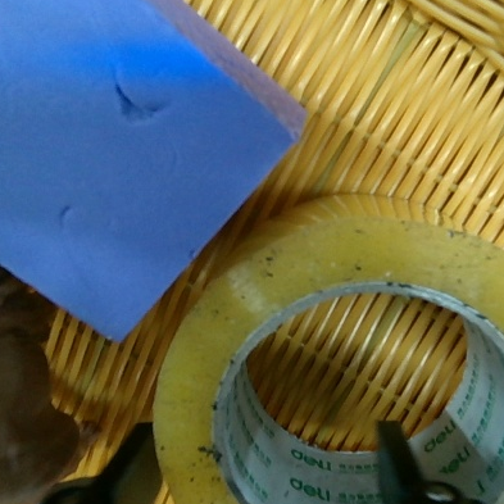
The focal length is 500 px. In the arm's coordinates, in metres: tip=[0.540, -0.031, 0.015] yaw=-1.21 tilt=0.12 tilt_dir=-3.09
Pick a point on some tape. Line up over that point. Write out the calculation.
Tape: at (263, 496)
Spot straight below the gripper: (269, 439)
Offset right in the picture ~ 0.000 m
Offset up in the picture ~ -0.003 m
Picture right, in the arm's axes = (cos(yaw), sin(yaw)) = (cos(-1.21), sin(-1.21)) = (0.353, -0.936)
Picture up, in the arm's axes = (-sin(yaw), cos(yaw)) = (0.936, 0.353)
Move = offset right * picture right + offset up * picture up = 0.000 * (0.353, -0.936) + (-0.003) * (0.936, 0.353) = (-0.003, -0.001) m
New position = tip + move = (0.540, -0.031) + (-0.003, -0.001) = (0.537, -0.032) m
Length of the move = sqrt((-0.003)**2 + (-0.001)**2) = 0.003 m
Lined up before moving (within 0.02 m)? 0.003 < 0.02, so yes
